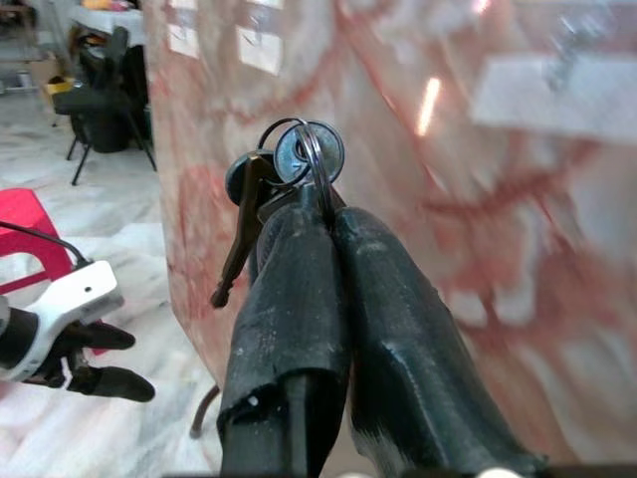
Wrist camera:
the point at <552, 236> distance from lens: 8.1 in
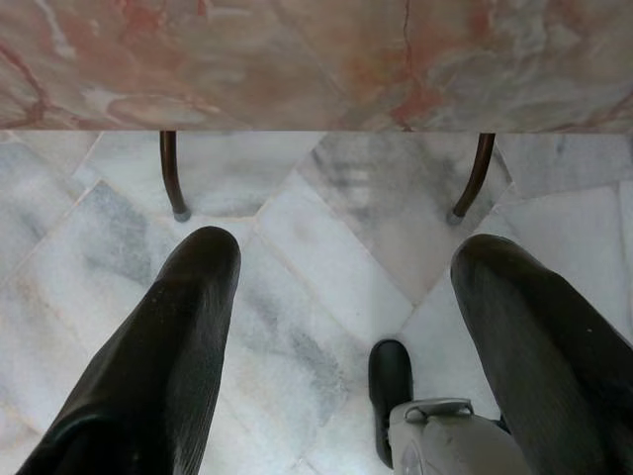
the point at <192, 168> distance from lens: 26.8 in
